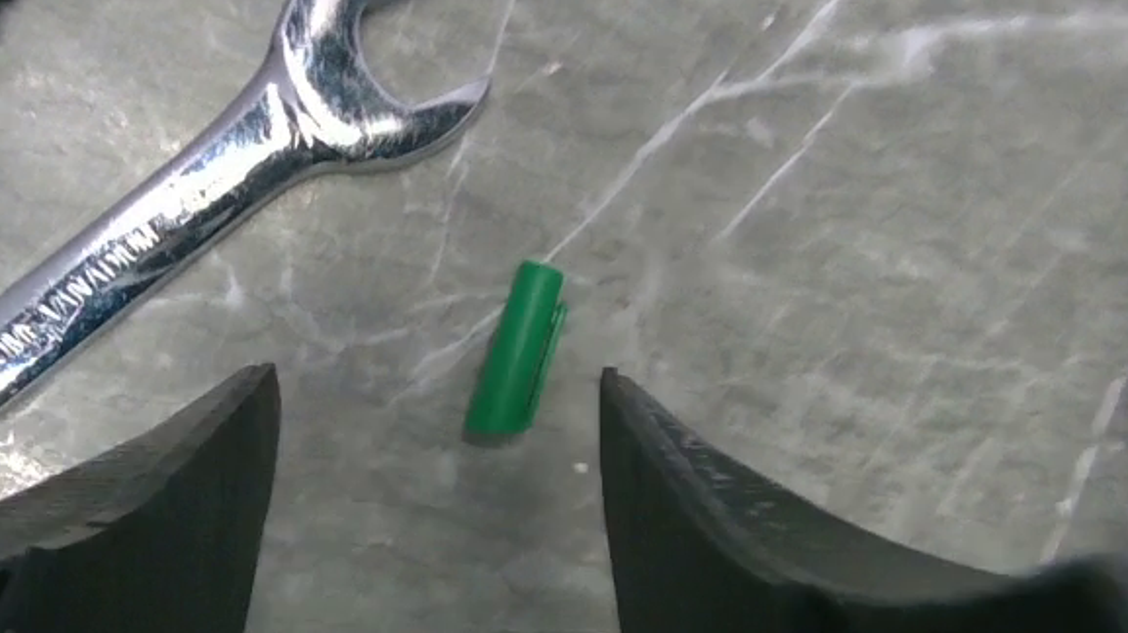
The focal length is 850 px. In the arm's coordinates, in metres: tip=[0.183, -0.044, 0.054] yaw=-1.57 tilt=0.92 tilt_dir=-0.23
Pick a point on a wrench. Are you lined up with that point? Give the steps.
Wrench: at (313, 120)
Spot straight below the gripper: (386, 365)
Gap right in the picture ≈ -0.018 m
Gap up in the picture ≈ 0.054 m
Picture right, in the arm's axes = (cos(yaw), sin(yaw)) = (cos(-1.57), sin(-1.57)) = (0.001, -1.000)
Picture up, in the arm's axes = (-sin(yaw), cos(yaw)) = (1.000, 0.001)
Move = gap right × picture right + gap up × picture up = -0.018 × (0.001, -1.000) + 0.054 × (1.000, 0.001) = (0.054, 0.018) m
Goal = tip + move = (0.183, -0.044) + (0.054, 0.018) = (0.237, -0.026) m
Length of the move = √(0.054² + 0.018²) = 0.057 m
Lined up (within 0.02 m)? 0.057 ≥ 0.02, so no
